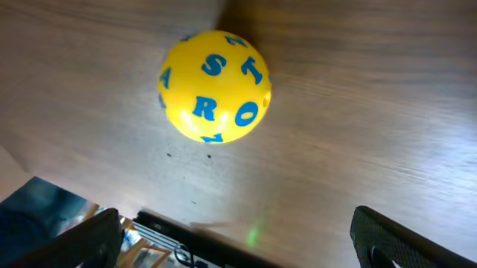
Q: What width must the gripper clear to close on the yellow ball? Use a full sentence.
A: Measured across, the yellow ball comes to 2.4 in.
